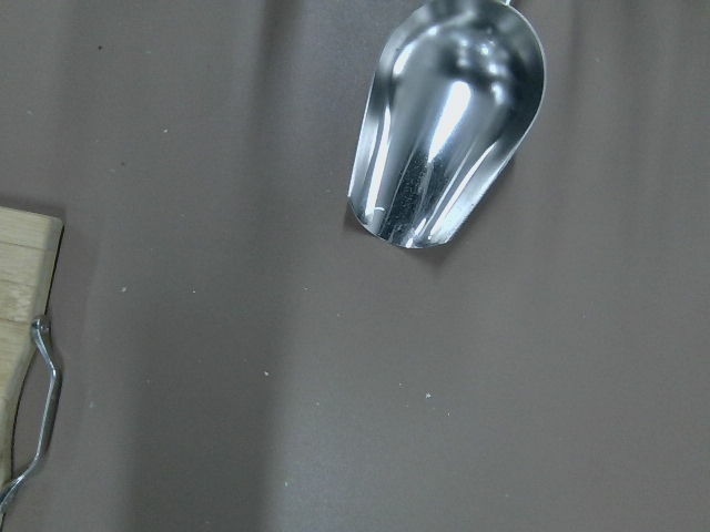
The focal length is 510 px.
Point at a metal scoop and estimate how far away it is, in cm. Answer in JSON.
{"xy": [449, 123], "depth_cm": 30.6}
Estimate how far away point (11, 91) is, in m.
0.323
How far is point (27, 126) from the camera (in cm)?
32.2
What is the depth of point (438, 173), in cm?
30.7
